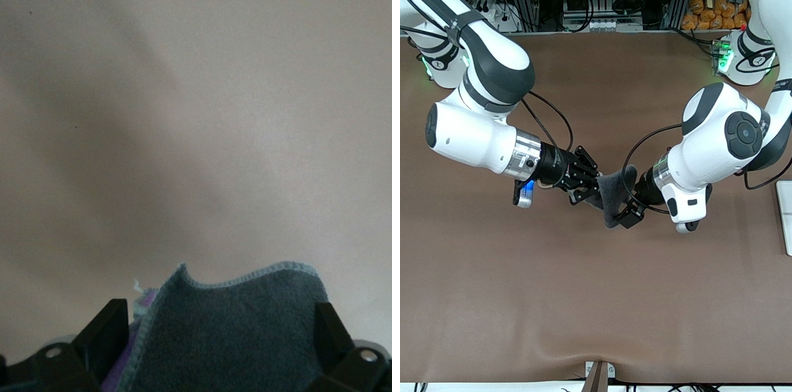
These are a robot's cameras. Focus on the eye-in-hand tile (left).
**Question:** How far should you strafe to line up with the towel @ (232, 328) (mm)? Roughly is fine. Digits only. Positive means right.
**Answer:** 6

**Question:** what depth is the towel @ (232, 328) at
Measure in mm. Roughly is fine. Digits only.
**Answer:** 160

